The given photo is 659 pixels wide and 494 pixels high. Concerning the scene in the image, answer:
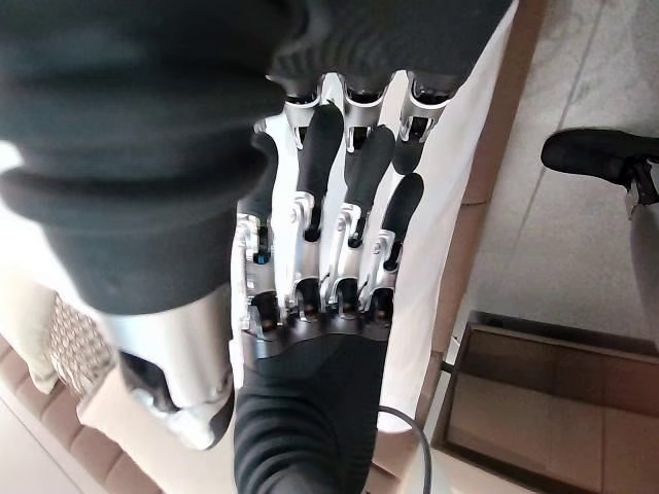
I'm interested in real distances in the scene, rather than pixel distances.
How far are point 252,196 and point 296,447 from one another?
107mm

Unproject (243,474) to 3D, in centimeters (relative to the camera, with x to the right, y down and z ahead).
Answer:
(-2.9, 8.8, 13.5)

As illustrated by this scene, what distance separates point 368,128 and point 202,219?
10.9cm

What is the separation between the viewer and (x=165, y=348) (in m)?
0.083

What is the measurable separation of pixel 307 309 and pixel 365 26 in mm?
114

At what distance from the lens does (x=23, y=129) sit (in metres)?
0.047

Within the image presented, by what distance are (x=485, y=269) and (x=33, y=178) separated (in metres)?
0.974

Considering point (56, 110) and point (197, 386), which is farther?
point (197, 386)

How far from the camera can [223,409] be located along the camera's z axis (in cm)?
9.5

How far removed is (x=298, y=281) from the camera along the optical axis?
15.8 centimetres

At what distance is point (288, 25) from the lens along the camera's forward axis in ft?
0.210

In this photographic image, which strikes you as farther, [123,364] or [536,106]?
[536,106]

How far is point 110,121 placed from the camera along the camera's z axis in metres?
0.047

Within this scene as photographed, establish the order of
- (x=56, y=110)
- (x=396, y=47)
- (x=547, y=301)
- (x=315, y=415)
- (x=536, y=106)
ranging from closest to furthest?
(x=56, y=110), (x=396, y=47), (x=315, y=415), (x=536, y=106), (x=547, y=301)

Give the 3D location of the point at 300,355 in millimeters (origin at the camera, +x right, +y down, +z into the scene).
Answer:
(-7, 44, 154)

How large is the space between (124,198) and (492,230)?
895mm

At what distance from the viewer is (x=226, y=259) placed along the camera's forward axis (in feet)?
0.270

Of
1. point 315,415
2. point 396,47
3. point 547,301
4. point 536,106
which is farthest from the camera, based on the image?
point 547,301

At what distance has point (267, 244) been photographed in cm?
15.5

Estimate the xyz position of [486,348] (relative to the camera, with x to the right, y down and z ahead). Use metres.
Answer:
(0.477, 0.237, 0.903)

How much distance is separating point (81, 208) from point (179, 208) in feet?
0.050

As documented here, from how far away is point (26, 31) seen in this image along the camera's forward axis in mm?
43

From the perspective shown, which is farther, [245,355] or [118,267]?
[245,355]
